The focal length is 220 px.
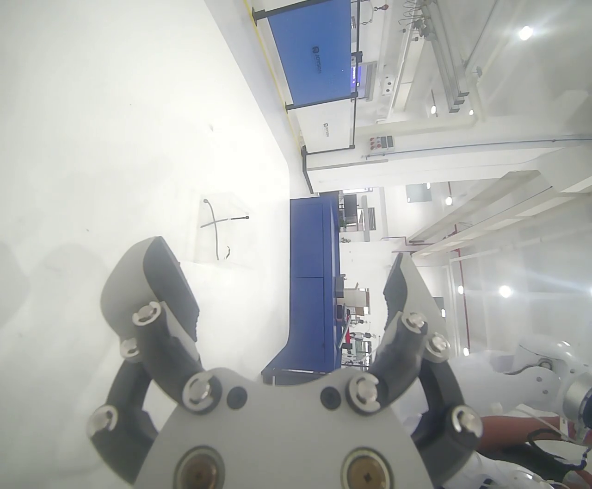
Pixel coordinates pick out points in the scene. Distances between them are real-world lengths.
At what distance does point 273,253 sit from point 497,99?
587.2cm

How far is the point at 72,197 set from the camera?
0.150 metres

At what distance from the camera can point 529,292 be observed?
156.20 inches

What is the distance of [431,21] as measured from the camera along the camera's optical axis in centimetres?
400.6

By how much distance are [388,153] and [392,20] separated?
2860 mm

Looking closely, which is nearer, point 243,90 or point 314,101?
point 243,90

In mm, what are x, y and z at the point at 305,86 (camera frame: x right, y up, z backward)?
(279, 2358, -3248)

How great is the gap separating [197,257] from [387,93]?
6.408m

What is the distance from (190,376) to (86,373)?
5.98 inches

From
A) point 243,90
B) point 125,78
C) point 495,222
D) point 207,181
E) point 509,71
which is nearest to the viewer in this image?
point 125,78

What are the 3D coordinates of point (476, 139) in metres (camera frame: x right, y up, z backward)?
(3.516, 1.941, -3.890)

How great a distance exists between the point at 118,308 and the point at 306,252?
0.751 m

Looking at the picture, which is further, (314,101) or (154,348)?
(314,101)

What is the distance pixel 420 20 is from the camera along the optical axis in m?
4.143

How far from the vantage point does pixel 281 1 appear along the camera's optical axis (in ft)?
7.273

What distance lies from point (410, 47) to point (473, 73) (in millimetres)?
1527

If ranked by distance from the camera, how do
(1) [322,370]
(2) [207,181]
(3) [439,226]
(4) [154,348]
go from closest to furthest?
(4) [154,348] < (2) [207,181] < (1) [322,370] < (3) [439,226]

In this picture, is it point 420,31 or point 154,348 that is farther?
point 420,31

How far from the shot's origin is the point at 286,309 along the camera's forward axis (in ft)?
2.284

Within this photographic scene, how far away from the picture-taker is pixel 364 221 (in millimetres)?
7139

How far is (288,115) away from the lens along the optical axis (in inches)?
150.25

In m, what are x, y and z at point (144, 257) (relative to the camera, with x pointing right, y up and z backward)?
(-0.059, -0.006, -0.090)

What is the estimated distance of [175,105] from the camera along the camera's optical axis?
25.2 cm
